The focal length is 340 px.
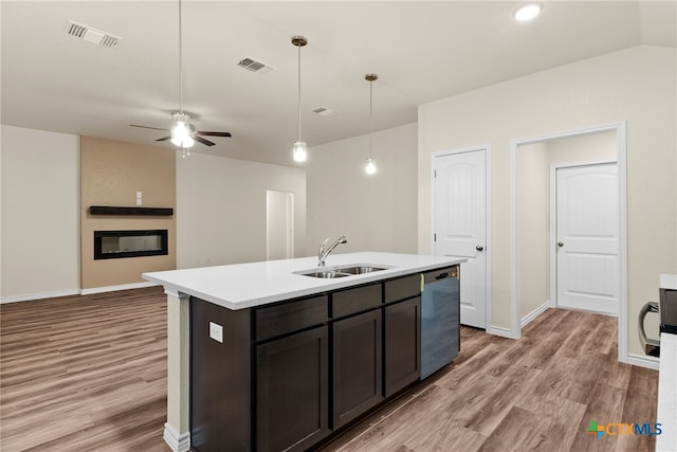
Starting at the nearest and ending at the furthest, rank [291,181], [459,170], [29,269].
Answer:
1. [459,170]
2. [29,269]
3. [291,181]

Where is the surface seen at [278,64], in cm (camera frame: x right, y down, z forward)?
(-60, -163, 348)

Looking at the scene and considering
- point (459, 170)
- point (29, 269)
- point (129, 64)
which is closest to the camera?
point (129, 64)

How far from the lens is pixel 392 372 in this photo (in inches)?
94.3

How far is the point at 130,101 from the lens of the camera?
14.6 ft

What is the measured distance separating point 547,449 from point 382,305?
1196 millimetres

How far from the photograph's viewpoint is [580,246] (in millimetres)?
4871

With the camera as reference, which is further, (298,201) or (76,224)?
(298,201)

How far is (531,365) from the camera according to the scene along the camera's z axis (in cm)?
306

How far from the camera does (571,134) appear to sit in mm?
3420

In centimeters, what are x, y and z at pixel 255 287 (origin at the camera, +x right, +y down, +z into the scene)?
(-44, 32, 182)

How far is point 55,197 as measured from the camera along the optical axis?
5949 mm

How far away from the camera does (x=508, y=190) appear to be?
386 centimetres

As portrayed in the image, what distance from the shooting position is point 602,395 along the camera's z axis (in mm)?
2535

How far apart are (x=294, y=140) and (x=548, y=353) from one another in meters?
5.27

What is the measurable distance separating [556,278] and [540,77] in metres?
2.99

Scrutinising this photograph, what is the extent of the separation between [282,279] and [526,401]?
1942 millimetres

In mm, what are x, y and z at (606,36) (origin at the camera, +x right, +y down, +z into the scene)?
(2269, -1602, 2914)

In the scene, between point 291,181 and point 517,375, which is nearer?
point 517,375

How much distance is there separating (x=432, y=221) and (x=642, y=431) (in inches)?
111

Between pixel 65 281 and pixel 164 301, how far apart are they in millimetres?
2081

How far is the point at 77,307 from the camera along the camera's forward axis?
5.20 metres

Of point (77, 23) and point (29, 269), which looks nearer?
point (77, 23)
